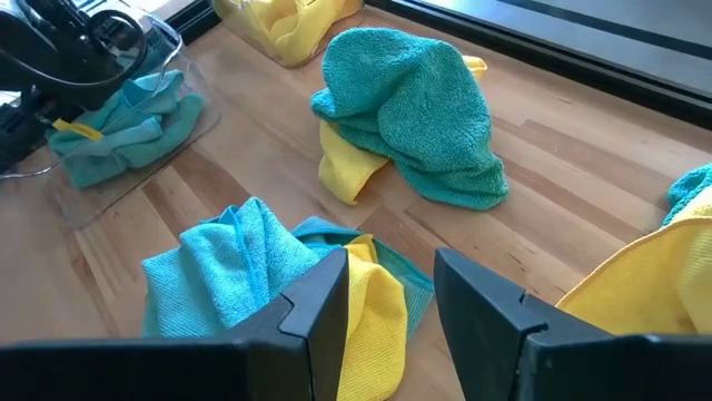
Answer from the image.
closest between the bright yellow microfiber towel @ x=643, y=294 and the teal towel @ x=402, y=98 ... the bright yellow microfiber towel
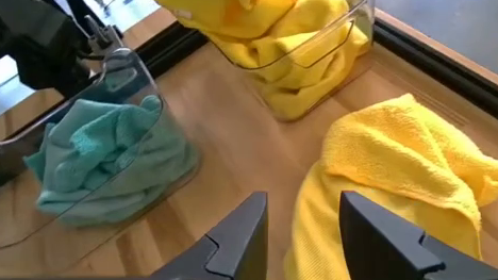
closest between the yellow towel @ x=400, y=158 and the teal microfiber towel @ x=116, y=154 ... the yellow towel
